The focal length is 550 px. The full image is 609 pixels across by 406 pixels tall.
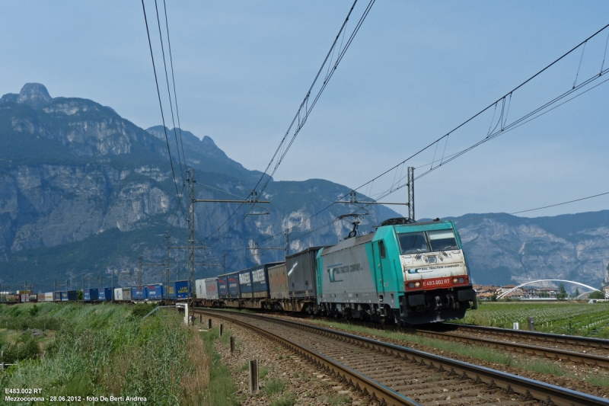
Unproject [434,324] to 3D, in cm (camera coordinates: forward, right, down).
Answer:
(2088, 491, 460)

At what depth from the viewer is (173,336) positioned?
15.6m

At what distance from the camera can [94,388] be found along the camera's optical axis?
1100 centimetres

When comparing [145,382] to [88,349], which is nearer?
[145,382]

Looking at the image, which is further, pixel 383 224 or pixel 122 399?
pixel 383 224

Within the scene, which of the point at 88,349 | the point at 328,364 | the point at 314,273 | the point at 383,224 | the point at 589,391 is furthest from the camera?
the point at 314,273

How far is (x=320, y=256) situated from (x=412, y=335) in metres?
11.5

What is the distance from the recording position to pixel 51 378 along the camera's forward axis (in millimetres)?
10891

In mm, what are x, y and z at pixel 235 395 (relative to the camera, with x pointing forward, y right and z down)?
(10875, -1357, 3793)

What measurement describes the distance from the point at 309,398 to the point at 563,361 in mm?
5504

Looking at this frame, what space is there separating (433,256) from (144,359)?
9.71 meters

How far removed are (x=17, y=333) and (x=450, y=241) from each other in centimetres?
3492

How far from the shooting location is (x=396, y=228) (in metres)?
18.5

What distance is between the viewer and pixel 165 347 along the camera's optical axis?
14.0 metres

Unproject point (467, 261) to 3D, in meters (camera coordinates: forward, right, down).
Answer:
(18.12, 5.36, 1.92)

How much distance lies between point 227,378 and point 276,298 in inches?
1067

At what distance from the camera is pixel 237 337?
22031 mm

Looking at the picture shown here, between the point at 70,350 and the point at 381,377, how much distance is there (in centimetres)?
893

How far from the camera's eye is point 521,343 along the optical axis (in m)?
14.6

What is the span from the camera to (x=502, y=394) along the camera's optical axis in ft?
27.5

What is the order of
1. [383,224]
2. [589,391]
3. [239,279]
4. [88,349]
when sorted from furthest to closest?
[239,279]
[383,224]
[88,349]
[589,391]

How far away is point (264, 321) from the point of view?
2986 cm

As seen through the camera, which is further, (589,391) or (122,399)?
(122,399)
